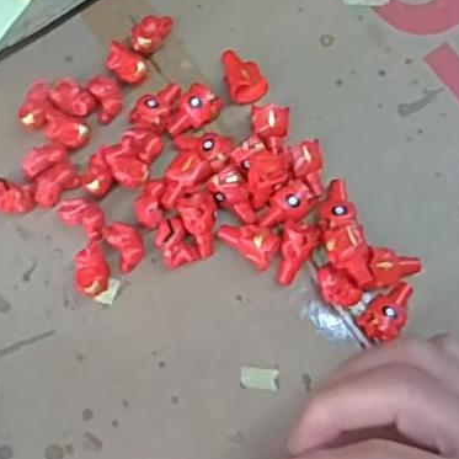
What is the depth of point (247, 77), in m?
0.33
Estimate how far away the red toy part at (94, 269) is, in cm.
31.4
